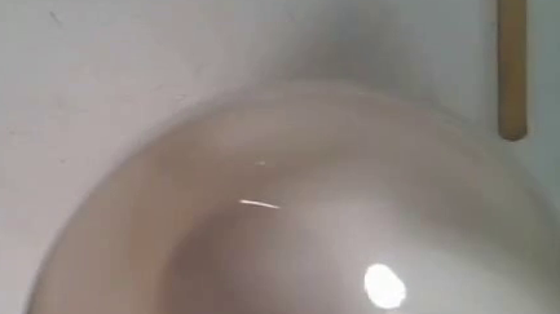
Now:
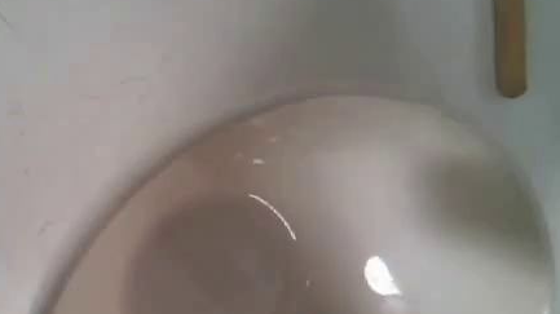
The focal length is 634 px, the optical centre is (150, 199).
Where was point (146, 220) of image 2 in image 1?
[168, 224]
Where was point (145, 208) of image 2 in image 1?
[168, 213]
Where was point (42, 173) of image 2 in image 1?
[78, 171]
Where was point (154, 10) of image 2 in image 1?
[190, 38]
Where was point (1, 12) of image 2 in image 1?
[58, 26]
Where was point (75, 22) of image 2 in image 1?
[120, 41]
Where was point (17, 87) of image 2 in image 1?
[65, 92]
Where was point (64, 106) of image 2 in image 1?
[103, 113]
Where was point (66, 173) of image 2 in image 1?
[100, 173]
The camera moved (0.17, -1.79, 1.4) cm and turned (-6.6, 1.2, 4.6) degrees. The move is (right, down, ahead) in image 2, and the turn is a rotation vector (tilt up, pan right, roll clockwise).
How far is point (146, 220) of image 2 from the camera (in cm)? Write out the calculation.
In image 1: (168, 224)
Lens distortion: small
With the camera's turn undone = (168, 224) rotated by (6.6, -1.2, -4.6) degrees = (154, 150)
Disparity in y = 150 − 220 = -70 px
Pixels from centre = 150 − 199 = -49 px
Depth = (focal length × move down − pixels from centre × move ahead) ÷ disparity = (634 × (-1.79) − (-49) × 1.4) ÷ (-70) = (-1134.86 − (-68.6)) ÷ (-70) = -1066.26 ÷ (-70) = 15.2 cm
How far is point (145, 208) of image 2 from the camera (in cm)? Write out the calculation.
In image 1: (168, 213)
Lens distortion: small
With the camera's turn undone = (168, 213) rotated by (6.6, -1.2, -4.6) degrees = (153, 139)
Disparity in y = 139 − 208 = -69 px
Pixels from centre = 139 − 199 = -60 px
Depth = (focal length × move down − pixels from centre × move ahead) ÷ disparity = (634 × (-1.79) − (-60) × 1.4) ÷ (-69) = (-1134.86 − (-84)) ÷ (-69) = -1050.86 ÷ (-69) = 15.2 cm
